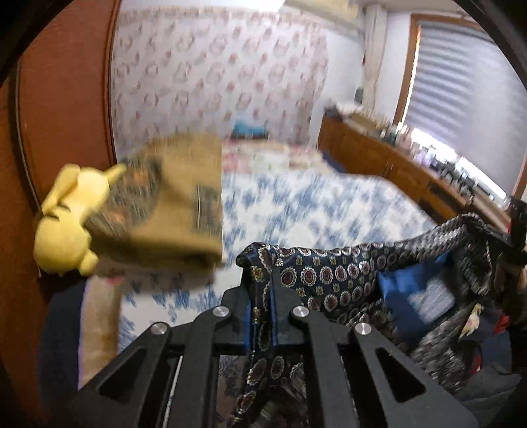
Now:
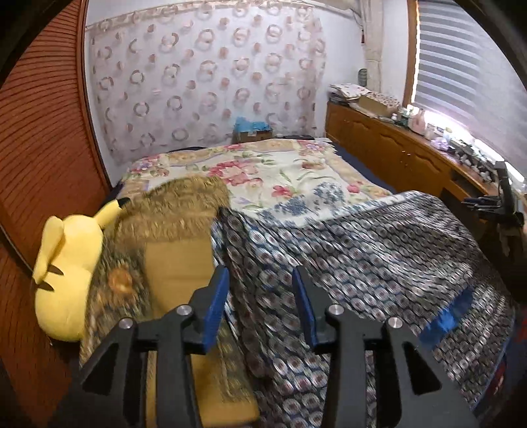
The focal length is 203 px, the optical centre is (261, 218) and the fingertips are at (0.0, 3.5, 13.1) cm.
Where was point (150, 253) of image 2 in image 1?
[166, 161]
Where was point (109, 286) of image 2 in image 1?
[132, 177]
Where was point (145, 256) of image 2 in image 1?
[162, 163]
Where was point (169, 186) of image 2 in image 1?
[183, 136]
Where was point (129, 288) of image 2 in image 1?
[145, 178]
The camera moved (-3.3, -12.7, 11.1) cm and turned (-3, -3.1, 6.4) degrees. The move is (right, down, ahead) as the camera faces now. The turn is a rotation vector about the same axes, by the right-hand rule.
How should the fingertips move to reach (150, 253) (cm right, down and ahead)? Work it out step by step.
Same point in image 1: (166, 161)
Lens distortion: too large to triangulate
Depth ≈ 18.6 cm
Right of the camera ≈ -11.6 cm
Down from the camera ≈ 3.6 cm
From the fingertips = (right, down, depth) − fingertips = (-11.6, 3.6, 18.6) − (0.0, 3.5, 13.1) = (-11.6, 0.1, 5.5) cm
Between the fingers? no
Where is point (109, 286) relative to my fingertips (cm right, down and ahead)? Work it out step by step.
Same point in image 1: (132, 177)
Lens distortion: too large to triangulate
Depth ≈ 15.7 cm
Right of the camera ≈ -15.8 cm
Down from the camera ≈ 7.1 cm
From the fingertips = (right, down, depth) − fingertips = (-15.8, 7.1, 15.7) − (0.0, 3.5, 13.1) = (-15.8, 3.6, 2.6) cm
Between the fingers? no
